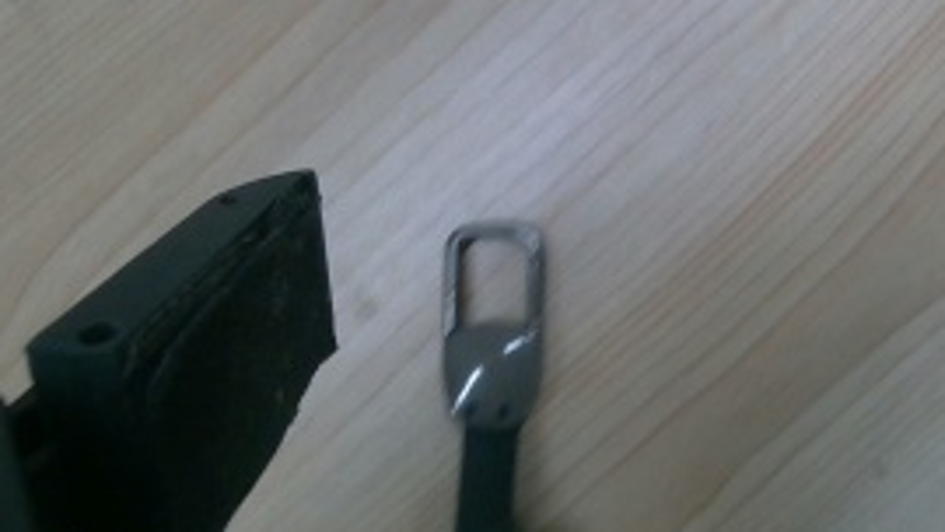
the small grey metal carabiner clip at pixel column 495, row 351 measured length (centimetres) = 4.4
